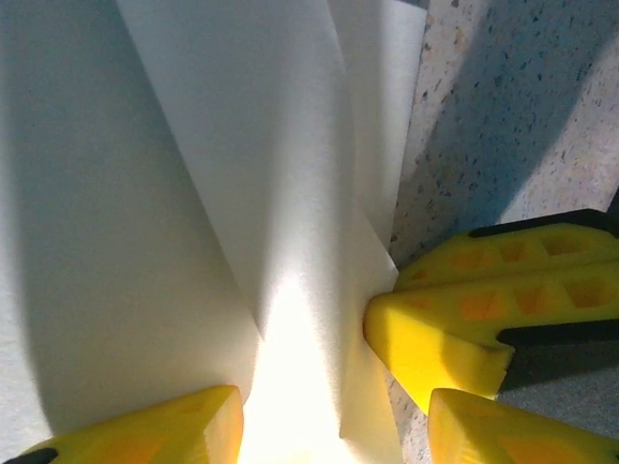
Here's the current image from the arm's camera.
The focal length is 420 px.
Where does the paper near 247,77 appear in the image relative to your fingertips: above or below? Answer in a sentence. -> In the image, the paper near 247,77 is above the fingertips.
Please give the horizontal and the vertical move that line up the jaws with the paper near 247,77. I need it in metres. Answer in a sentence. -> In the wrist camera view, aligning the jaws with the paper near 247,77 takes a move of 0.015 metres to the left and 0.068 metres up.
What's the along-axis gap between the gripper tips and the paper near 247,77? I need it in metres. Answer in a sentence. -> Counting only the direction the gripper points, the paper near 247,77 is ahead of the jaw tips by 0.009 metres.
